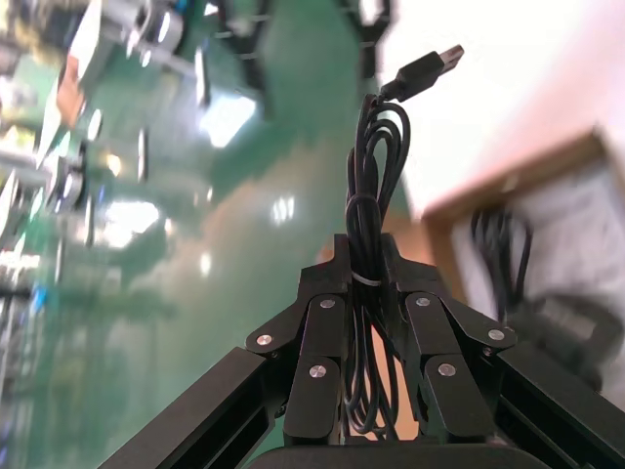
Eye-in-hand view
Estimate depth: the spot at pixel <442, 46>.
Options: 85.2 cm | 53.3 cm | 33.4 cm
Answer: 53.3 cm
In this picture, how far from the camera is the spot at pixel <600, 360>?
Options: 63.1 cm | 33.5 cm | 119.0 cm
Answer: 33.5 cm
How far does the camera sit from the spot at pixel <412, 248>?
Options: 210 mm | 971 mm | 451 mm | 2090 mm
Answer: 451 mm
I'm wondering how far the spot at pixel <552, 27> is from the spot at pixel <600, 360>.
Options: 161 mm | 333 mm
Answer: 333 mm
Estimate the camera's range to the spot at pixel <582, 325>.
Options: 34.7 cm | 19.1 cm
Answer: 34.7 cm
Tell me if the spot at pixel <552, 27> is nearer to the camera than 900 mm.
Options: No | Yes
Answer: Yes
